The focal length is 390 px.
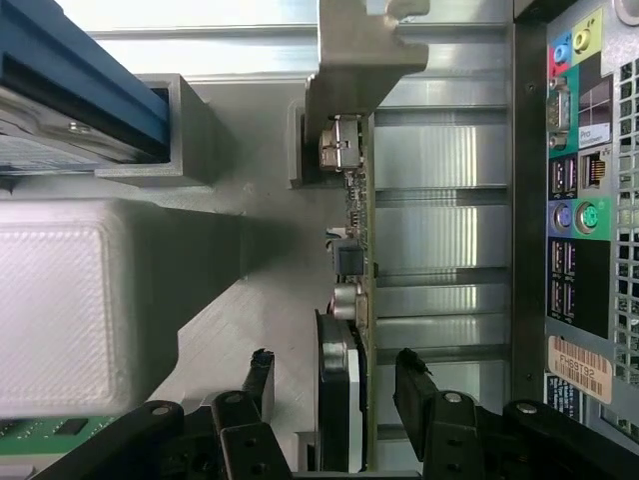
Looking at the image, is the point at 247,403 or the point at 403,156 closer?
the point at 247,403

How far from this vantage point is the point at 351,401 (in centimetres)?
11.6

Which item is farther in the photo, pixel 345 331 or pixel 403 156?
pixel 403 156

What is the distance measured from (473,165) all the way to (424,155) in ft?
0.08

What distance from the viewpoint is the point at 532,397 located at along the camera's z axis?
0.19 meters

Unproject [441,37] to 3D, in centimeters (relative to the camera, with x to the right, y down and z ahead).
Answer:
(6.0, -10.1, 19.1)

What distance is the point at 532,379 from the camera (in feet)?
0.61

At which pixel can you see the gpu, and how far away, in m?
[355,250], 0.117 m

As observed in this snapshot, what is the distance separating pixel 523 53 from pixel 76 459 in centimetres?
21.5

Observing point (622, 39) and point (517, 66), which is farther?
point (517, 66)

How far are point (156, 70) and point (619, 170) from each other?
20.2 cm

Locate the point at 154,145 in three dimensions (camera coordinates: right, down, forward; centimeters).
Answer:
(-5.9, -3.6, 14.1)

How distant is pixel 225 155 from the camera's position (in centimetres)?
18.7

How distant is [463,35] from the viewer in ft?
0.62

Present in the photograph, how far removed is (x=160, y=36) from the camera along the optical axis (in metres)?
0.19

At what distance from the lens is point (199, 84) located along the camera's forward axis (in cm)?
18.6

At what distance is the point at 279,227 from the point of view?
19.0 centimetres

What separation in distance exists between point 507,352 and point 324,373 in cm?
11.8
